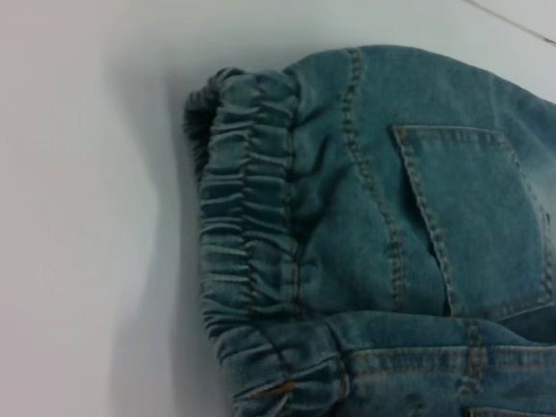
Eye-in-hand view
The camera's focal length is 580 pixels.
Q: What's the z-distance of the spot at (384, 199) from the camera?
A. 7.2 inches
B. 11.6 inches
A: B
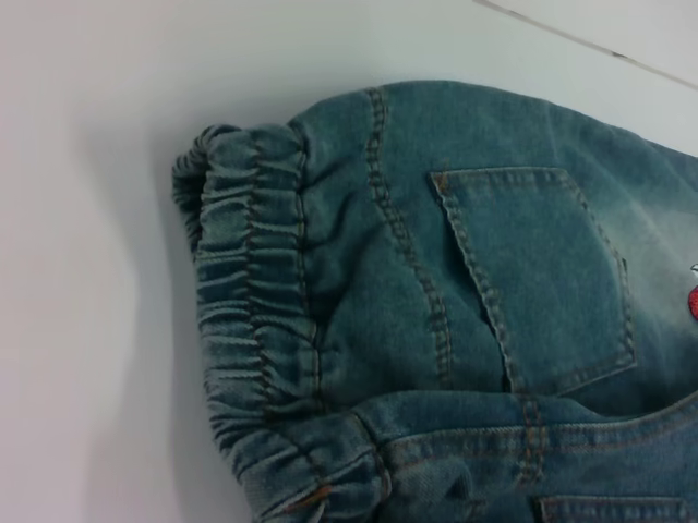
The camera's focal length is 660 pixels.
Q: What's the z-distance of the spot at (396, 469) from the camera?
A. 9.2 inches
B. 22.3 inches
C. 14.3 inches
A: A
